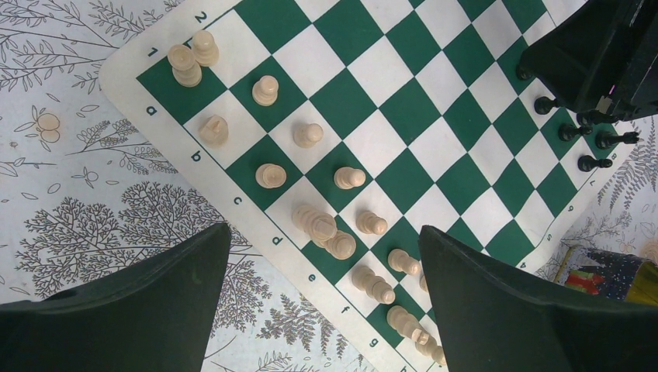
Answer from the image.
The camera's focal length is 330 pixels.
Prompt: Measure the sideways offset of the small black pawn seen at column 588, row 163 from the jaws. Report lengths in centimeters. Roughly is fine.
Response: 24 cm right

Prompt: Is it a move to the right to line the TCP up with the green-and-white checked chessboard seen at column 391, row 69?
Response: Yes

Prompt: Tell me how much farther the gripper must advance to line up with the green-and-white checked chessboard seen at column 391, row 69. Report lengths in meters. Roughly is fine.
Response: 0.14 m

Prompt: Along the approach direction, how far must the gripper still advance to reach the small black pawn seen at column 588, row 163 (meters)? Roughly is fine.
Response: 0.13 m

